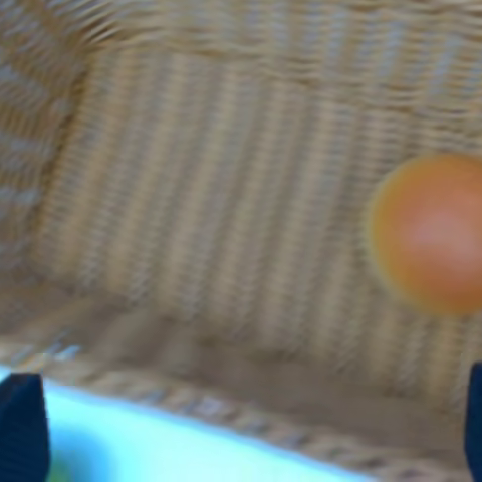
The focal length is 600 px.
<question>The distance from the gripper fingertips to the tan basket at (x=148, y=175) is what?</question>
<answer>about 200 mm</answer>
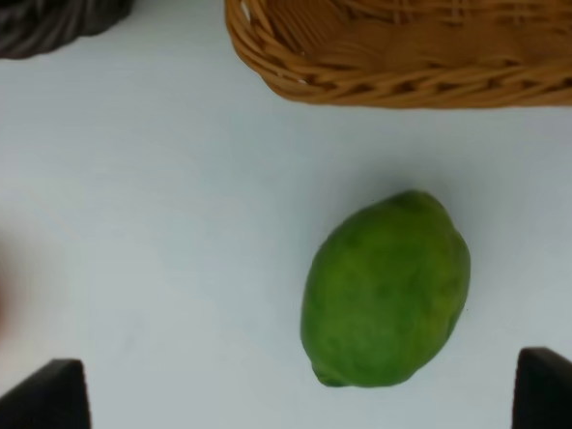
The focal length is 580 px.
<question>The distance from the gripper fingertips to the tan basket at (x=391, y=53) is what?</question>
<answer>about 158 mm</answer>
